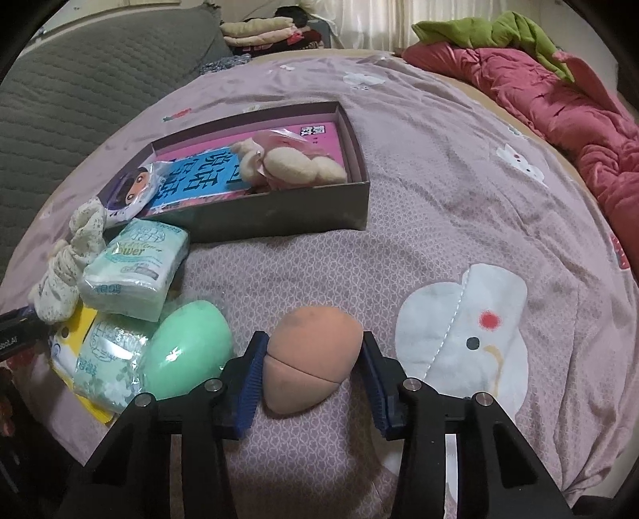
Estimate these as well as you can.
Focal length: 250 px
For this image, determine the depth of the green egg-shaped sponge located at (188, 351). Report lengths in inches. Format: JSON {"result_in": 3.6}
For this image, is the camera closer to the orange sponge located at (312, 357) or not, when compared with the box located at (280, 224)? Format: JSON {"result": true}
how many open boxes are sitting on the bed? just one
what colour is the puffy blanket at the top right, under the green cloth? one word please pink
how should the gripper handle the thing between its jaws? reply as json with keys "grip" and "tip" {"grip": "gentle", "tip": "close slowly on both sides and stop once it holds, since the rounded shape could slip out"}
In this picture, how far from the camera is the spot located at (292, 164)? Report lengths in inches. Format: JSON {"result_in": 4.9}
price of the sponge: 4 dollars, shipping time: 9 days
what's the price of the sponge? the sponge costs 4 dollars.
